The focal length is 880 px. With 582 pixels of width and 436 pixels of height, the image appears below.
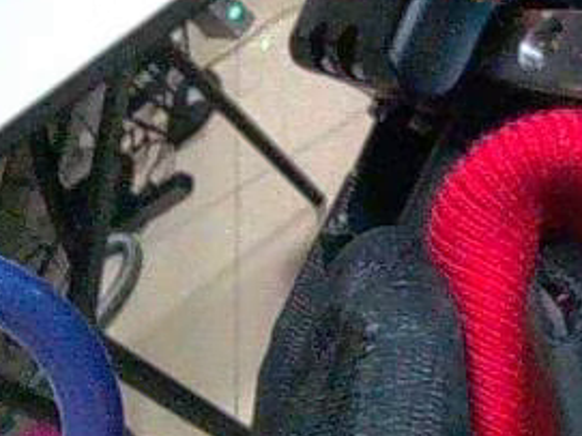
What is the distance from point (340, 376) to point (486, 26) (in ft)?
0.19

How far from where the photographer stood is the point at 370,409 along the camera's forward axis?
63mm

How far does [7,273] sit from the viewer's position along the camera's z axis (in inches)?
4.55

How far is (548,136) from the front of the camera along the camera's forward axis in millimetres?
86

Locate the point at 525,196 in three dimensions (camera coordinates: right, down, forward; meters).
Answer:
(0.023, -0.002, 0.083)

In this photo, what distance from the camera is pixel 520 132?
86mm

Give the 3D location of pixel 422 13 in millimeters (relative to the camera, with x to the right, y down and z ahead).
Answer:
(16, -25, 104)

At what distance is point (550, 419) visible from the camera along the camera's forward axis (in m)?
0.06

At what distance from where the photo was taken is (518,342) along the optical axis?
7.4 centimetres

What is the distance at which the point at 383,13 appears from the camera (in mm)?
110

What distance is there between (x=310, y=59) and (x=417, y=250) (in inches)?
2.32

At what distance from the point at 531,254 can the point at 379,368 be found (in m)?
0.03

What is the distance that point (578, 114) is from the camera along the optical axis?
89mm

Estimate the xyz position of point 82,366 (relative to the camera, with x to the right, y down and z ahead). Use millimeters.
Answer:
(-28, 20, 120)

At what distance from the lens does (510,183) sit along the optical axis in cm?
8.3
